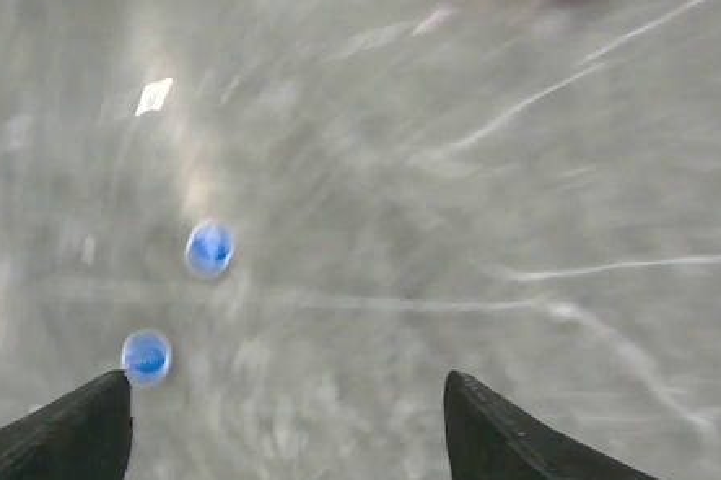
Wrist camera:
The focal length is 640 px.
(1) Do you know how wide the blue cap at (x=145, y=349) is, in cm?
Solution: 2.9 centimetres
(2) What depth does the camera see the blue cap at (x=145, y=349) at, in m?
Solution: 0.403 metres
